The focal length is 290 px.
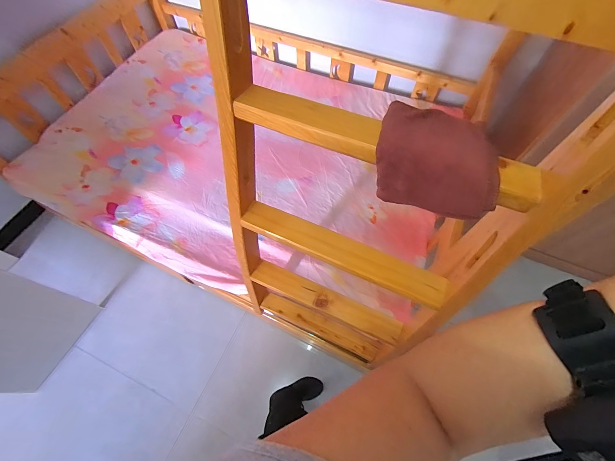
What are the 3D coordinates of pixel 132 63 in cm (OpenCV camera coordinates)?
(-102.9, -97.9, 170.1)

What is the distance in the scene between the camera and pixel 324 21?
1544mm

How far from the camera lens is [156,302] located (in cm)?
150.1

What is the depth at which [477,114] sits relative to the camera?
1288mm

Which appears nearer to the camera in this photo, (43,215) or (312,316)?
(312,316)

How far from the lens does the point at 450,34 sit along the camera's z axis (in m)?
1.450

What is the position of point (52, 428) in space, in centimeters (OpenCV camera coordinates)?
(-116.5, 90.5, 132.5)

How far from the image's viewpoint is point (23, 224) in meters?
1.510

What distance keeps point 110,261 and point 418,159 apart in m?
1.581

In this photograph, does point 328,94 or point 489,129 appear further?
point 328,94

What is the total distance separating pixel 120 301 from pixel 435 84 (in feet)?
6.378

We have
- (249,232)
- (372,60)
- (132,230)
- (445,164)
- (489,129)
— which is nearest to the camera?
(445,164)

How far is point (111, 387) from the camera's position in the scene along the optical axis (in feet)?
4.752

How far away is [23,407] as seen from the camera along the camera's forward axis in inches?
48.58

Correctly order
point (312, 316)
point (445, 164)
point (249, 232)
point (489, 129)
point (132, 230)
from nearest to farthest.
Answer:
point (445, 164), point (249, 232), point (312, 316), point (132, 230), point (489, 129)

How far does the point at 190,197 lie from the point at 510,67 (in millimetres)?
1500

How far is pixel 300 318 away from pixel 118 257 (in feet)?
3.294

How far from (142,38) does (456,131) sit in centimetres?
209.3

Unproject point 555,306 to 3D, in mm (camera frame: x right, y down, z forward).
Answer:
(159, 48, 185)

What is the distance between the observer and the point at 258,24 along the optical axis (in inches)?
62.54

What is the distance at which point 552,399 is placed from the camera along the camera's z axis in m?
0.173

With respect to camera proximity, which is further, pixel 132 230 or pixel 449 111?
pixel 449 111

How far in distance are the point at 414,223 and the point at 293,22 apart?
4.093 ft
